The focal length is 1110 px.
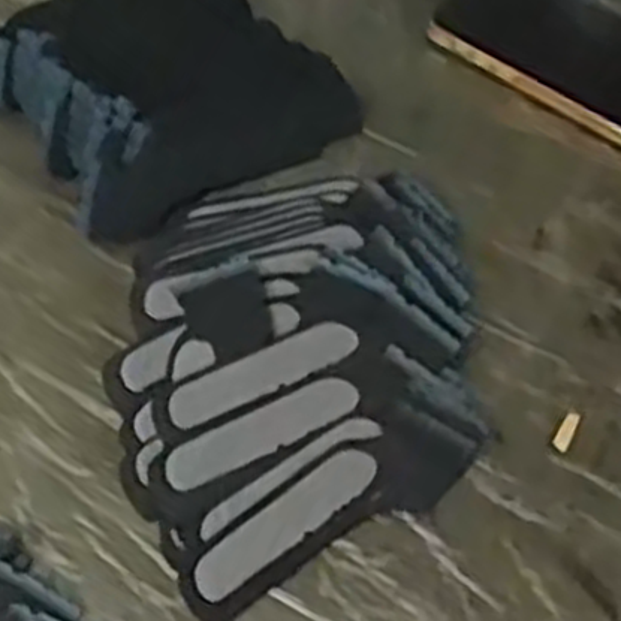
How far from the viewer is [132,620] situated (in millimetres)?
391

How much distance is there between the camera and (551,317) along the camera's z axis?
1.567 ft

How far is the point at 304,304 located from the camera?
44.9cm

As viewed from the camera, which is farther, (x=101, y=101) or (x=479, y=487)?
(x=101, y=101)

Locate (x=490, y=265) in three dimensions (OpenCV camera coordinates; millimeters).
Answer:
(77, -20, 491)

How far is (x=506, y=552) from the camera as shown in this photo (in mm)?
414

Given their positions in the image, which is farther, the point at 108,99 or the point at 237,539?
the point at 108,99

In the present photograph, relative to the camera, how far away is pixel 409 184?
0.50 metres

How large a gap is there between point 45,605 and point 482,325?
8.17 inches

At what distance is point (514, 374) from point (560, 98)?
0.16 metres

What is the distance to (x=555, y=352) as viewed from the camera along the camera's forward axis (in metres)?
0.46

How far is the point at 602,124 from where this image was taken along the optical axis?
1.759 ft

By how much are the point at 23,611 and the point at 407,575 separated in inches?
5.40

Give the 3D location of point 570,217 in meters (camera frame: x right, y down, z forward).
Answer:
(0.118, -0.043, 0.517)

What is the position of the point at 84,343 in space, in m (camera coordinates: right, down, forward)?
(-0.095, 0.014, 0.457)

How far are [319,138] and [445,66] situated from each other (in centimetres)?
8.7

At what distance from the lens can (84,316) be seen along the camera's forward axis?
18.26 inches

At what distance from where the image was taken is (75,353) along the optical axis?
0.45m

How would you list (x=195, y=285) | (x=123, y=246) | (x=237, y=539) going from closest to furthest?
(x=237, y=539) < (x=195, y=285) < (x=123, y=246)

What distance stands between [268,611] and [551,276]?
0.641ft

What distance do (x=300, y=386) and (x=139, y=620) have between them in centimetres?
10.4

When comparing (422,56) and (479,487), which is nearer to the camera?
(479,487)

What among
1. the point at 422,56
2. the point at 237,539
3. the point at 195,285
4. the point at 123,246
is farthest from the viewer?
the point at 422,56
